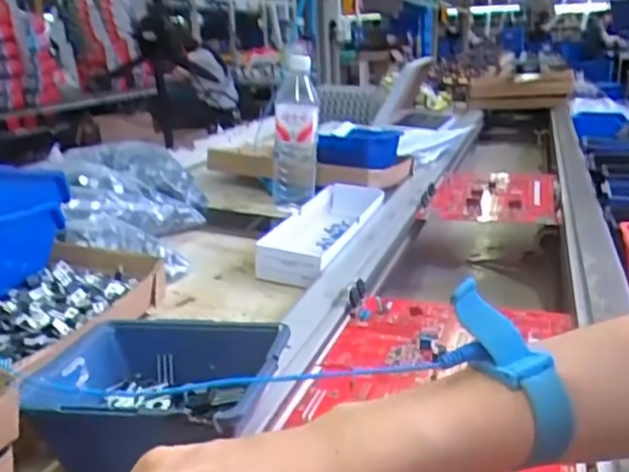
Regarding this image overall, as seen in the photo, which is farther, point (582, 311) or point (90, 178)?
point (90, 178)

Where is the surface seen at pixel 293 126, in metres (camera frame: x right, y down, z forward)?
(-0.031, -0.159, 0.933)

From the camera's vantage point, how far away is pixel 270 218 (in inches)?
37.16

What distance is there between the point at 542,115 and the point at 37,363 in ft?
6.682

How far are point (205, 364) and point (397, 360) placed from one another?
0.514ft

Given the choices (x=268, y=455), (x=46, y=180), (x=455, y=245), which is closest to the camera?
(x=268, y=455)

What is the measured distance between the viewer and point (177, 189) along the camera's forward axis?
87.1cm

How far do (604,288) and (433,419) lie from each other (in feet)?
1.325

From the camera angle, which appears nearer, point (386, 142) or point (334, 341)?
point (334, 341)

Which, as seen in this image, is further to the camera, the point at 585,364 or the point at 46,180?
the point at 46,180

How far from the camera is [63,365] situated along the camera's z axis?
401 mm

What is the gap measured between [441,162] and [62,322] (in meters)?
0.968

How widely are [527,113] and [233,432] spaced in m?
2.055

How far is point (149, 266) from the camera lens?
1.922 feet

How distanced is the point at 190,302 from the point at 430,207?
17.39 inches

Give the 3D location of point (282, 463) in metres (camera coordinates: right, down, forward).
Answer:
(-0.013, 0.090, 0.256)

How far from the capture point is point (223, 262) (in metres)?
0.773

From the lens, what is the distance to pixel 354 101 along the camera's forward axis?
2004 mm

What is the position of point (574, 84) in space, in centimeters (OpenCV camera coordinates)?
(78.0, -45.5, 193.7)

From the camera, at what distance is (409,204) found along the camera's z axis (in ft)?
3.139

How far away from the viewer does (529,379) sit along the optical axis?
279 mm

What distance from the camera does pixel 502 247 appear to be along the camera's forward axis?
1.081m

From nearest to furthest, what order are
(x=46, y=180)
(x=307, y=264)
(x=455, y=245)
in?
(x=46, y=180) → (x=307, y=264) → (x=455, y=245)
